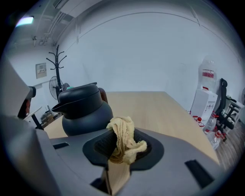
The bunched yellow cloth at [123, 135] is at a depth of 9.4 cm.
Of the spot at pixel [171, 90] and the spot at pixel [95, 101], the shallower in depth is the spot at pixel [95, 101].
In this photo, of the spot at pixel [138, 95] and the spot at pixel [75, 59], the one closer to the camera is the spot at pixel [138, 95].
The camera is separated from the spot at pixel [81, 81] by 127.3 cm.
